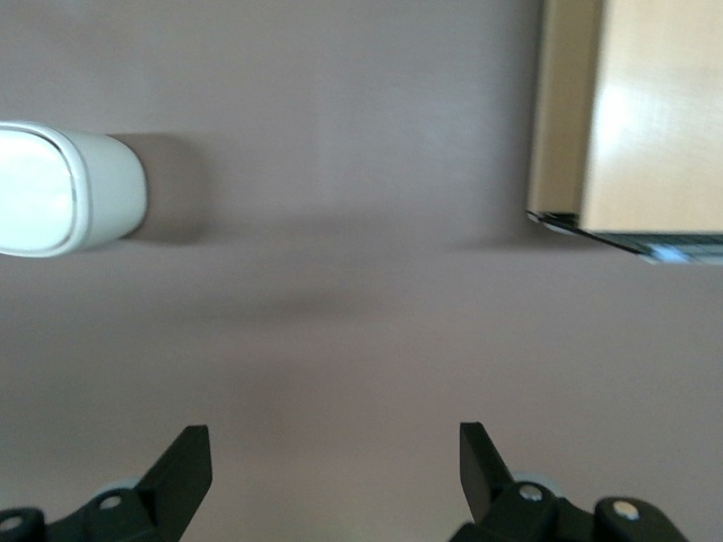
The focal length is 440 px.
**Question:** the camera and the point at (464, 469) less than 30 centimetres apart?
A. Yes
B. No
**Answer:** A.

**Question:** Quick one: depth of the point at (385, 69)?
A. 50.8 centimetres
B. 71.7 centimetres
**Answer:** A.

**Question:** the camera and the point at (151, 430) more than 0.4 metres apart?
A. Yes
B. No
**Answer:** A.

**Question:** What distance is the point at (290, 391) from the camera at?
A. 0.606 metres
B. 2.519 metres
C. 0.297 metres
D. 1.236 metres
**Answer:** A.

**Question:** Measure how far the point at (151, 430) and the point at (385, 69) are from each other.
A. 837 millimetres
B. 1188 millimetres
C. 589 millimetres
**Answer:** C.

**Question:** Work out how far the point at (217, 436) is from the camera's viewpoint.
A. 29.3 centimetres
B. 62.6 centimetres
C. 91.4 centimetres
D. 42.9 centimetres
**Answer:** B.

